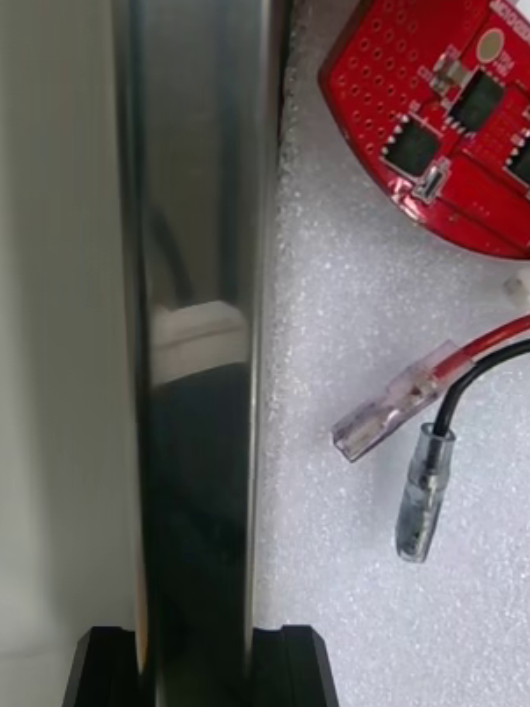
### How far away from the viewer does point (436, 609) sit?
Somewhere near 15.0 cm.

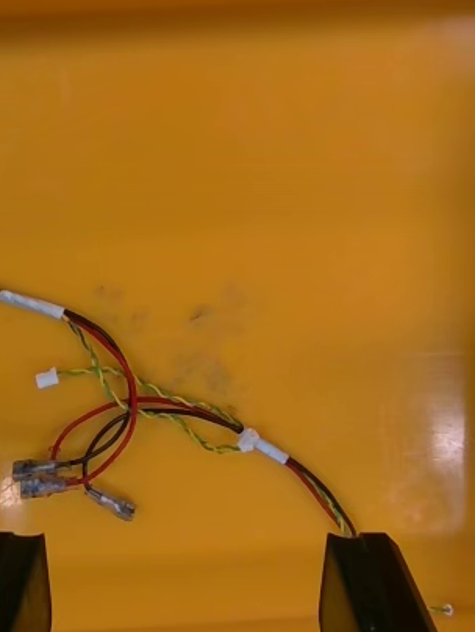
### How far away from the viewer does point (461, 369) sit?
Somewhere near 25.8 cm.

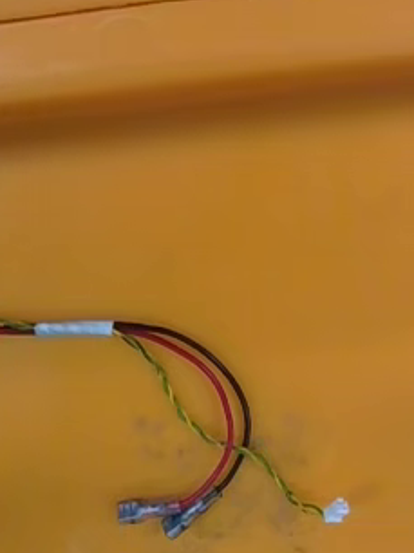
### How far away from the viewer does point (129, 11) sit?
Somewhere near 14.2 cm.

